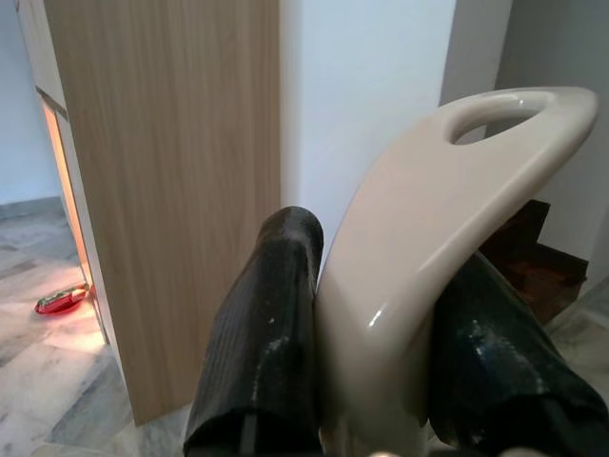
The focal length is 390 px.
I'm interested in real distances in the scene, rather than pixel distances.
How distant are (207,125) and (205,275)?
13.95 inches

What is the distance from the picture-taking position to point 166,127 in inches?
30.49

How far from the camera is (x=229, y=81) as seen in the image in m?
0.82

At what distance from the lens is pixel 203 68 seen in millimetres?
780

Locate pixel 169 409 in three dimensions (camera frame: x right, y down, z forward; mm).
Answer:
(-344, 486, 998)

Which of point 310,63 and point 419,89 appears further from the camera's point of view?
point 310,63

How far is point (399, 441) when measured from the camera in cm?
6.4

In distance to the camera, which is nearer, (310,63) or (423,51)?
(423,51)

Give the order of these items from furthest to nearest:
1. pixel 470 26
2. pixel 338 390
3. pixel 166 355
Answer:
pixel 166 355, pixel 470 26, pixel 338 390

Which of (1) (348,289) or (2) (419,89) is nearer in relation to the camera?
(1) (348,289)

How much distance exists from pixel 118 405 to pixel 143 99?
2.618 feet

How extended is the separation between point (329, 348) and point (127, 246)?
82.9cm

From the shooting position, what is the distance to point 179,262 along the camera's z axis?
88.1 centimetres

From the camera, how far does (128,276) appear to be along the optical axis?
825 mm

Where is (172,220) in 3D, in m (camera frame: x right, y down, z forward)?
(-0.283, -0.007, 0.841)

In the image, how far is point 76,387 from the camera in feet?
3.52

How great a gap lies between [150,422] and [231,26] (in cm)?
96.0

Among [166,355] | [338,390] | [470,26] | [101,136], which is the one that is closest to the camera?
[338,390]

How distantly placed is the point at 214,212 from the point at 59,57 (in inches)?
16.09

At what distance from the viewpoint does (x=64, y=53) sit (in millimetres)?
639

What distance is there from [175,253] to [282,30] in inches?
21.74

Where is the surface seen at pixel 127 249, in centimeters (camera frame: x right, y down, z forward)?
(-36.6, 5.5, 80.7)

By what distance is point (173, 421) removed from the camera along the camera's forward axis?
977mm
